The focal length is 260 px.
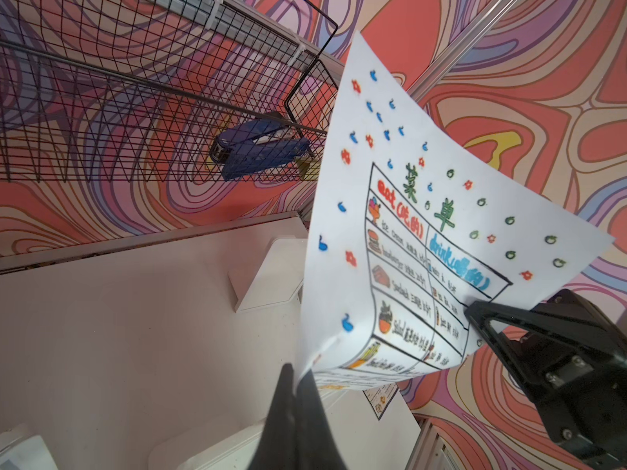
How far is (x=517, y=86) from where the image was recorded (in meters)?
0.597

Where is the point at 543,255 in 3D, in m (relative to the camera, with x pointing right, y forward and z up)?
(0.164, 0.203, -0.014)

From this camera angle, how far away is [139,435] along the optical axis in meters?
0.389

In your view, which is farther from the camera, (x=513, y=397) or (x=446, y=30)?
(x=513, y=397)

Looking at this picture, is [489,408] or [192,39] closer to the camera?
[192,39]

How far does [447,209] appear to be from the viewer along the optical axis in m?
0.207

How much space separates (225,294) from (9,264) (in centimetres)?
37.0

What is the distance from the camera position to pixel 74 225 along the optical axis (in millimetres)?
435

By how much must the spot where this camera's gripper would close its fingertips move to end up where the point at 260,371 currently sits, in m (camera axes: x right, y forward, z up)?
(-0.110, 0.468, -0.226)

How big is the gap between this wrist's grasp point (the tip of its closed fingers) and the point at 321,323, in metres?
0.022

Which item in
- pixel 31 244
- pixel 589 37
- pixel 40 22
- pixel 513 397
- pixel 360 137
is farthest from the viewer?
pixel 513 397

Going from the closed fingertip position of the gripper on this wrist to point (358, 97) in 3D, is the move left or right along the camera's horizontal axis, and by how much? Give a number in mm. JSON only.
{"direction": "right", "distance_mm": 31}

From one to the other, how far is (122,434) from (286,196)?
63.8 centimetres

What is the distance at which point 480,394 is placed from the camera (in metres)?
0.731

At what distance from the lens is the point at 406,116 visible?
0.565ft

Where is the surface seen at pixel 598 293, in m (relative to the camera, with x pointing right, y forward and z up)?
(0.562, 0.571, -0.108)

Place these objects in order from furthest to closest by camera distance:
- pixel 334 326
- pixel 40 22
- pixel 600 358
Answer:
1. pixel 40 22
2. pixel 600 358
3. pixel 334 326

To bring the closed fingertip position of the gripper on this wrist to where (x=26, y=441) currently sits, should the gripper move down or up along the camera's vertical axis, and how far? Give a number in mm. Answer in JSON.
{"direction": "down", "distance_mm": 65}

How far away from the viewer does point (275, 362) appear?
0.595 metres

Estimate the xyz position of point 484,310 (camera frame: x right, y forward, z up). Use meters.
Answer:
(0.134, 0.221, -0.056)

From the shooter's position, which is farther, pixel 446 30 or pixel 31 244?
pixel 446 30

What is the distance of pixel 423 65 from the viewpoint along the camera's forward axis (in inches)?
25.65

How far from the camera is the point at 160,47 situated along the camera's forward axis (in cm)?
30.4

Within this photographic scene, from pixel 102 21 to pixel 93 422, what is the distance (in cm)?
48.9

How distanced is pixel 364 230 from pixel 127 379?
0.490m

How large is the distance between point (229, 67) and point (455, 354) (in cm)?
43.0

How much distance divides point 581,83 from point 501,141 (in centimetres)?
14.4
